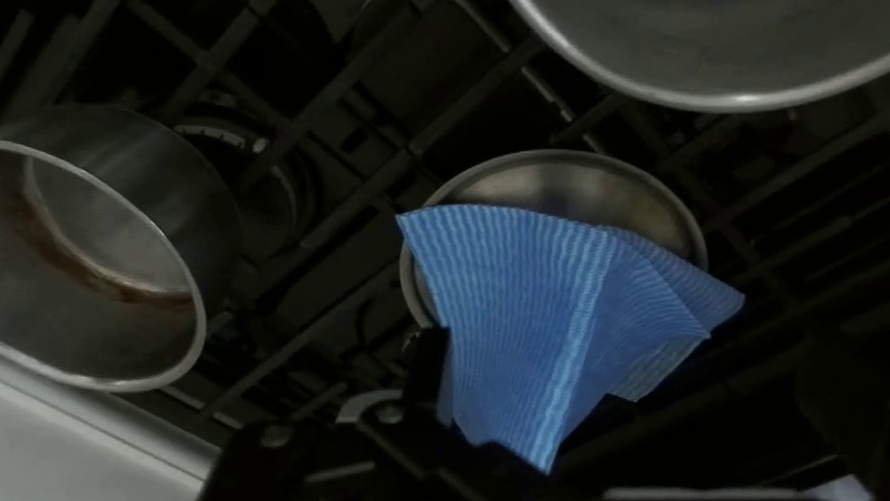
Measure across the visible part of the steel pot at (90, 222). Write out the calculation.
True size ~ 15.5 cm
Opposite edges: (89, 106), (89, 388)
Apparent size = 388 - 106 = 282 px
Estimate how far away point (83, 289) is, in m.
0.399
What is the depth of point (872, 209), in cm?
38.2
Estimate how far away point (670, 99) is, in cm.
22.4
